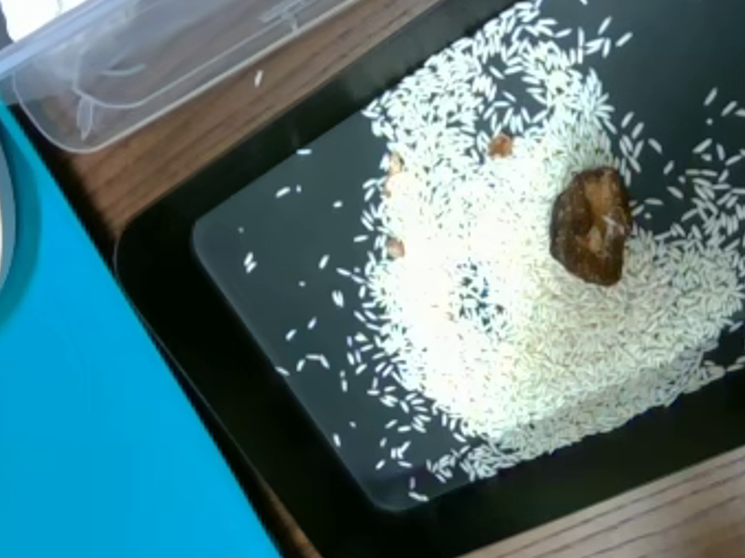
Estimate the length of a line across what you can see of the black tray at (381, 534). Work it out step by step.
Real span ≈ 19.8 cm
Edge pixels: (434, 10), (627, 488)
Span in pixels = √((627 - 434)² + (488 - 10)²) = 515 px
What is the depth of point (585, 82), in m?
0.260
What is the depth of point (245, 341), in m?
0.323
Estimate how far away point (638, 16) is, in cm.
24.9
